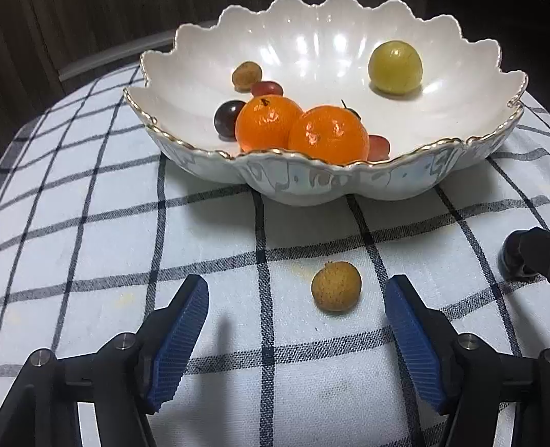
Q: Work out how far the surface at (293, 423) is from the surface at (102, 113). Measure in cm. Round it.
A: It's about 32 cm.
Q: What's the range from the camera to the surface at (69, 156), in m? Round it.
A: The surface at (69, 156) sits about 0.24 m away.
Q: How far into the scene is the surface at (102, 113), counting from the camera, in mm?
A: I'd say 284 mm.
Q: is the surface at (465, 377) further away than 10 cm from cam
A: Nope
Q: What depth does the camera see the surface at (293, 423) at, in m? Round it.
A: 0.11 m from the camera.
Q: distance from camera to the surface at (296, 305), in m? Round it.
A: 0.15 m.
